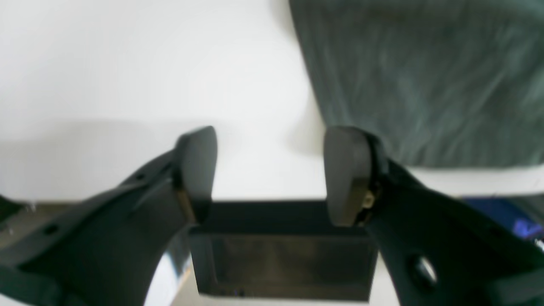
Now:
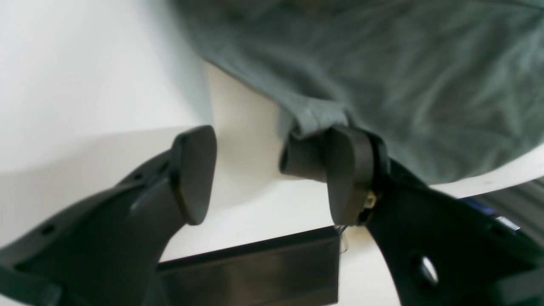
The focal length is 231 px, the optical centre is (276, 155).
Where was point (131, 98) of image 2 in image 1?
[272, 74]
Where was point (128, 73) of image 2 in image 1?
[275, 58]
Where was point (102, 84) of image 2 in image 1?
[258, 63]
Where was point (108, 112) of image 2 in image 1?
[257, 81]
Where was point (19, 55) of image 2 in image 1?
[219, 42]
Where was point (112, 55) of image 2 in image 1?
[269, 46]
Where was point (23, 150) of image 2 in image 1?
[203, 100]
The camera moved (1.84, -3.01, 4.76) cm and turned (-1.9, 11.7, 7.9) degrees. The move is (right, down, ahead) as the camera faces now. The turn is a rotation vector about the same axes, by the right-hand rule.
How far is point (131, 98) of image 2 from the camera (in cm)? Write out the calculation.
Match in image 1: (272, 74)
Lens distortion: small
With the camera's turn undone = (272, 74) rotated by (1.9, -11.7, -7.9) degrees = (211, 67)
Parallax in x = 211 - 131 = 80 px
Pixels from centre = 211 - 276 = -65 px
Depth = (focal length * move right - pixels from centre * move ahead) / parallax = (231 * 1.84 - (-65) * 4.76) / 80 = (425.04 - (-309.4)) / 80 = 734.44 / 80 = 9.2 cm
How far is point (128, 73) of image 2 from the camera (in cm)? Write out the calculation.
Match in image 1: (275, 58)
Lens distortion: small
With the camera's turn undone = (275, 58) rotated by (1.9, -11.7, -7.9) degrees = (212, 50)
Parallax in x = 212 - 128 = 84 px
Pixels from centre = 212 - 276 = -64 px
Depth = (focal length * move right - pixels from centre * move ahead) / parallax = (231 * 1.84 - (-64) * 4.76) / 84 = (425.04 - (-304.64)) / 84 = 729.68 / 84 = 8.7 cm
